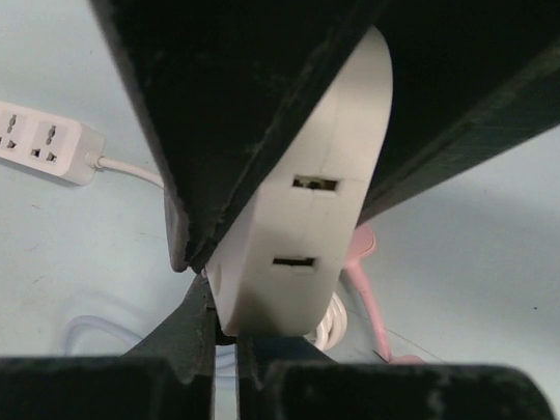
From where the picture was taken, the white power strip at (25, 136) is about 14.5 inches away.
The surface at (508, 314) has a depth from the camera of 10.9 inches.
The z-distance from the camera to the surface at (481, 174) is 11.7 inches.
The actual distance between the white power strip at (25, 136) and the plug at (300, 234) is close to 15.0 inches.
